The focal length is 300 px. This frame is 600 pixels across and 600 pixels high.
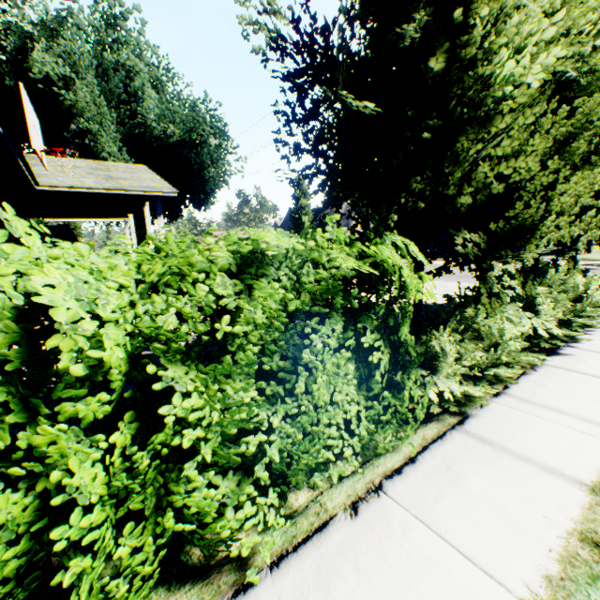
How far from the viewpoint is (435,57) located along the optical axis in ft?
8.75

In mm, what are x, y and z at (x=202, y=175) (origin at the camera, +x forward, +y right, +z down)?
(24922, -8139, -10319)

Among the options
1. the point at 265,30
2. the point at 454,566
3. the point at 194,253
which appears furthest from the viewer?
the point at 265,30

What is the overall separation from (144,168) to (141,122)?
1079cm

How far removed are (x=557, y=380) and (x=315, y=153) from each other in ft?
15.2

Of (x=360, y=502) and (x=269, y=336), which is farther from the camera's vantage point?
(x=360, y=502)

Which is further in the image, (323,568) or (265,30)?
(265,30)

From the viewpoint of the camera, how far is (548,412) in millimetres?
3586

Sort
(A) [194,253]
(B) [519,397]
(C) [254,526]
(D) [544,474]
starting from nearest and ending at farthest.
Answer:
(A) [194,253] < (C) [254,526] < (D) [544,474] < (B) [519,397]

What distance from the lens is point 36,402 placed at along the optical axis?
4.31 feet

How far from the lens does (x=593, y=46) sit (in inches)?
138

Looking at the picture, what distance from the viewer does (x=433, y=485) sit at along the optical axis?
2.62 metres

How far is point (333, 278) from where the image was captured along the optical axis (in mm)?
2537

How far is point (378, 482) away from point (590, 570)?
4.53 ft

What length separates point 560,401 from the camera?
12.4ft

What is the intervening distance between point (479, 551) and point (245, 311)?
7.48ft

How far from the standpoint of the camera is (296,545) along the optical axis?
216cm

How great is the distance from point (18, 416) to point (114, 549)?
0.92m

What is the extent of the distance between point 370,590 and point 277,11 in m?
4.73

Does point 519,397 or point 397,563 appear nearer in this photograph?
point 397,563

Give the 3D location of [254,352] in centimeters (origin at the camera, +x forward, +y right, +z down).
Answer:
(202, -31, 35)

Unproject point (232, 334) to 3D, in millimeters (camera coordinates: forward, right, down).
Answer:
(1959, -438, 223)

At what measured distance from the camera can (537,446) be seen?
3018 mm
